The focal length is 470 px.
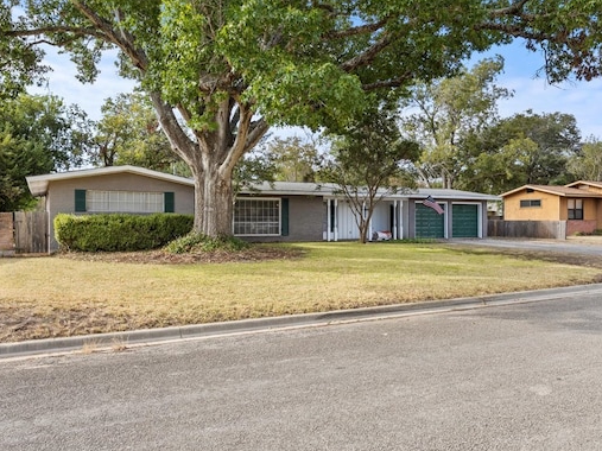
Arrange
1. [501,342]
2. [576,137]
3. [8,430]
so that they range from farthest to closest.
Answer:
[576,137] > [501,342] > [8,430]

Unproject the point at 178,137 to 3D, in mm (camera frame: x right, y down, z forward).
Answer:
(-3698, -2677, 14262)

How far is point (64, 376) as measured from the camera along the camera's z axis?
4.27m

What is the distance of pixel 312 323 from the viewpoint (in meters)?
6.38

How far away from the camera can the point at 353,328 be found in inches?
241

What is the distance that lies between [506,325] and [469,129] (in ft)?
116

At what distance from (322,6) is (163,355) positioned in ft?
29.5

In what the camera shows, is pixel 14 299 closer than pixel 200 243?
Yes

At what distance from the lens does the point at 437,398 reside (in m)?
3.67

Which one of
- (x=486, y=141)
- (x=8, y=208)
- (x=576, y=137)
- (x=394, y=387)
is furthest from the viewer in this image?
(x=576, y=137)

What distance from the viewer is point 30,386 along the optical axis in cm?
403

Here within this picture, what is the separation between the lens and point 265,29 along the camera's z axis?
9.19m

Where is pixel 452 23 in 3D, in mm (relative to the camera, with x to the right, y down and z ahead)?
(3541, -4718, 10967)

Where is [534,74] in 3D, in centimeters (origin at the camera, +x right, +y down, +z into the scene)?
(656, -425, 1323)

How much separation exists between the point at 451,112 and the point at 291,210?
895 inches

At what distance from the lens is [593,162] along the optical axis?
143 ft

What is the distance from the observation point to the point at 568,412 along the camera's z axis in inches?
133

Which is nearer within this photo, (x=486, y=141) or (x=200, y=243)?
(x=200, y=243)

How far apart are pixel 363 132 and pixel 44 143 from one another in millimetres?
19387

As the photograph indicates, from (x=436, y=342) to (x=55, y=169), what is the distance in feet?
90.3

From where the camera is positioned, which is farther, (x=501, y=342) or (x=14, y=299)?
(x=14, y=299)

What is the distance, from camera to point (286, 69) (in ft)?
28.3

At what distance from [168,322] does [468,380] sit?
142 inches
